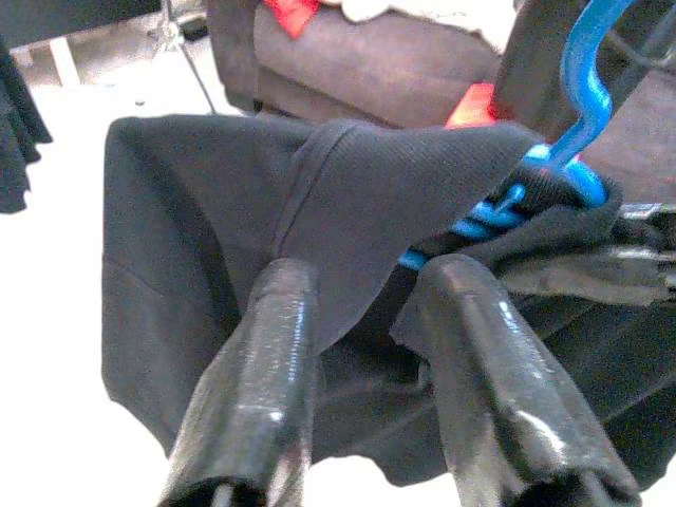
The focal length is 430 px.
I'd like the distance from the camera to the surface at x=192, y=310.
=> It's 22.9 centimeters away.
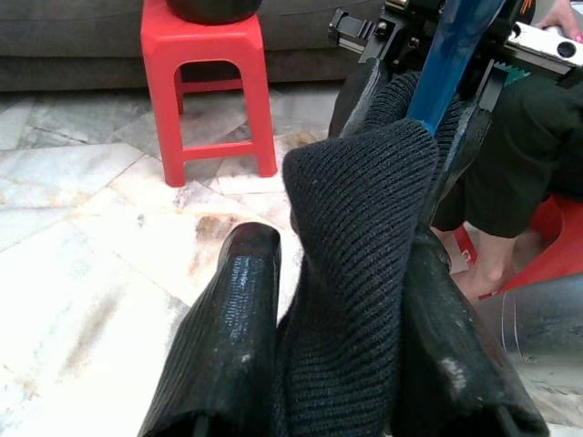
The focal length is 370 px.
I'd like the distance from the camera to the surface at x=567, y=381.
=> It's 29.9 centimeters away.
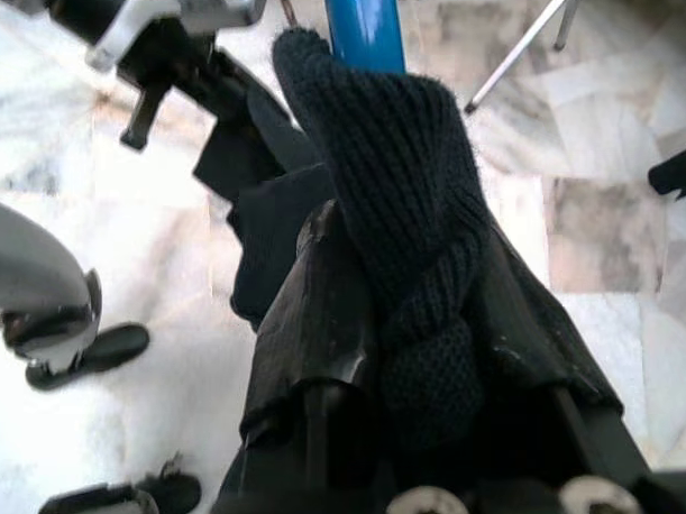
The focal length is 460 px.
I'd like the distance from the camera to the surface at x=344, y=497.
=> It's 6.2 centimeters away.
